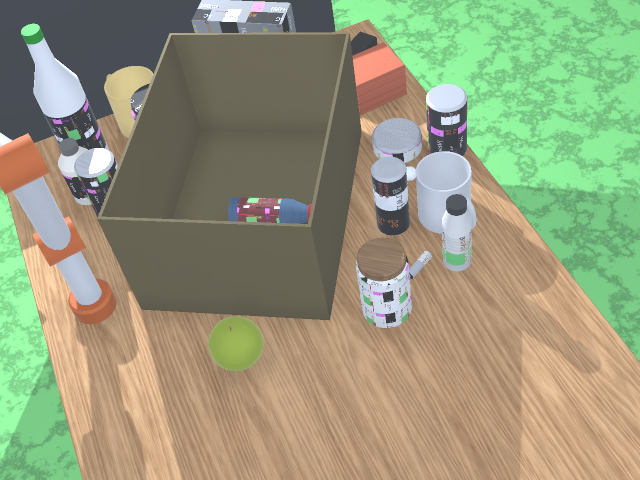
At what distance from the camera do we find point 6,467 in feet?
6.714

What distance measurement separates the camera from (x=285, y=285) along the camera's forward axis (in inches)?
50.96

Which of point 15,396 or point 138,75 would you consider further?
point 15,396

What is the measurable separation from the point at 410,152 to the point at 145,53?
72.0 centimetres

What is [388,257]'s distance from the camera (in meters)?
1.244

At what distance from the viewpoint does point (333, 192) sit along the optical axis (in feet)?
4.384

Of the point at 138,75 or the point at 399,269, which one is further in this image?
the point at 138,75

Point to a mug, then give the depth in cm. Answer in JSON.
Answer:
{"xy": [441, 177], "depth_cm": 144.3}

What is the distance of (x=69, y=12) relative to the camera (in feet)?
5.888

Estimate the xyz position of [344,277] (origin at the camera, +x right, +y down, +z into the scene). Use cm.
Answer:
(3.8, 5.8, 139.6)

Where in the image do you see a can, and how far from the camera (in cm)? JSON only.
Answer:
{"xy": [397, 139], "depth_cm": 152.1}

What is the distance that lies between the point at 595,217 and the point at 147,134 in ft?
4.345

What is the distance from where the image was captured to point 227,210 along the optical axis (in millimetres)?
1510

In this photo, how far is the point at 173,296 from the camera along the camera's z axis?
1362 millimetres

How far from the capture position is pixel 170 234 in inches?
48.77

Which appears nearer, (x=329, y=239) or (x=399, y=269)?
(x=399, y=269)

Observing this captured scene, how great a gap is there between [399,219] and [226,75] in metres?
0.396

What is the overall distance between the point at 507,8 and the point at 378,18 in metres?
0.410

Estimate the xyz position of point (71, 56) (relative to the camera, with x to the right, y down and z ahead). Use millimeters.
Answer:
(-516, -381, 1866)
